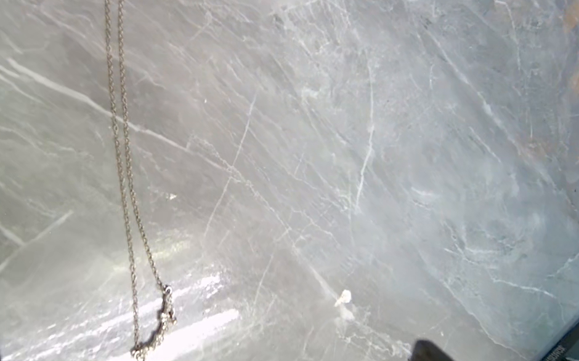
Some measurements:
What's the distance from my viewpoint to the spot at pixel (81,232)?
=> 15.7 centimeters.
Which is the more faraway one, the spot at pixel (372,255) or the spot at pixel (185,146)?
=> the spot at pixel (372,255)
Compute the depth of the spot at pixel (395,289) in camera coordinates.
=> It's 29.4 centimeters away.
